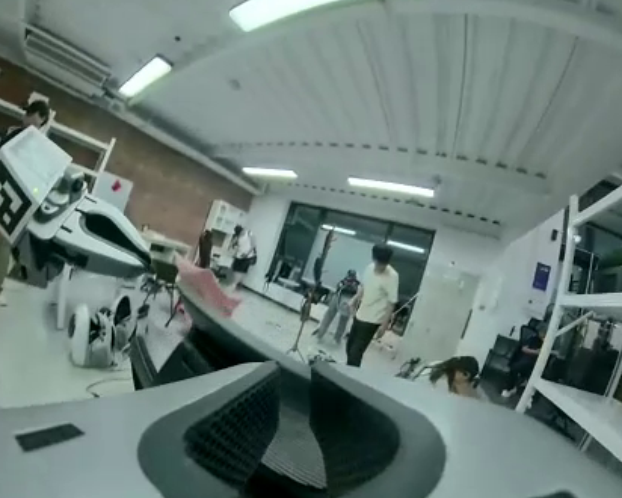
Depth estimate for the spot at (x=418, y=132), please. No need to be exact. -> About 222 cm
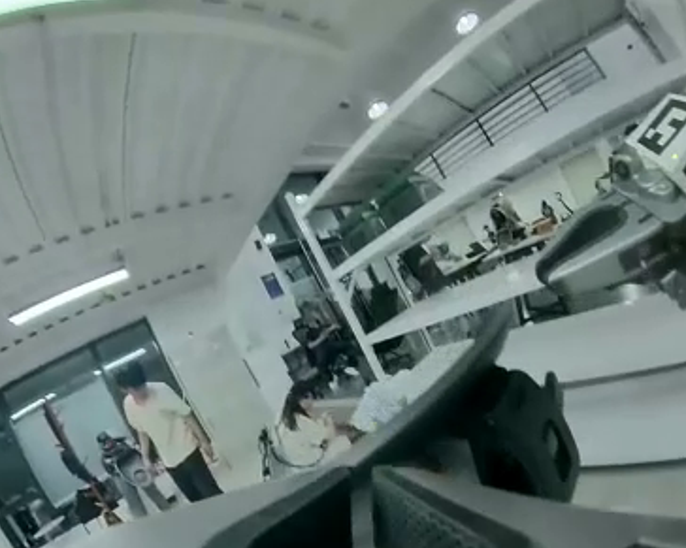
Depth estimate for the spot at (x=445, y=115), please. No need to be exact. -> About 134 cm
